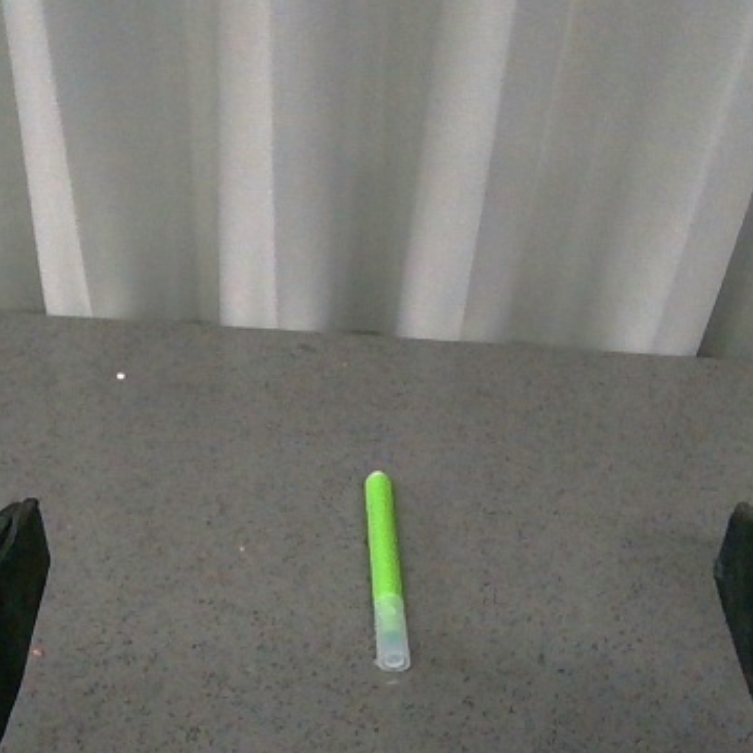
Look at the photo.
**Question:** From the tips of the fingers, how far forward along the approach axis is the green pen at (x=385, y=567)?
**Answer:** 255 millimeters

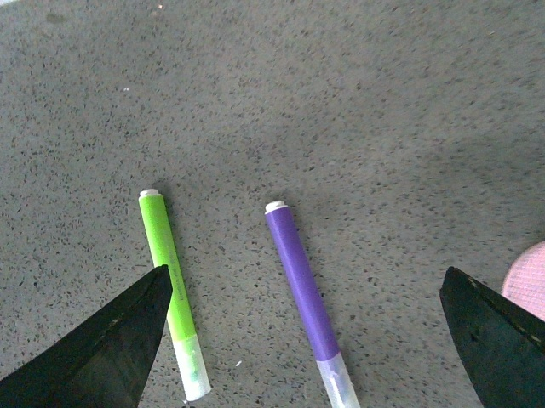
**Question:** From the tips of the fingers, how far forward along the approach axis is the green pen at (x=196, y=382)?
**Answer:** 46 millimeters

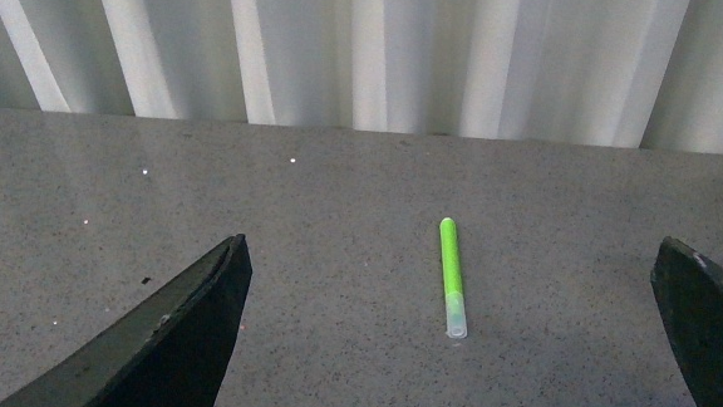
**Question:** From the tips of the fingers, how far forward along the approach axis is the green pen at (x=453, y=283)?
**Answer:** 246 millimeters

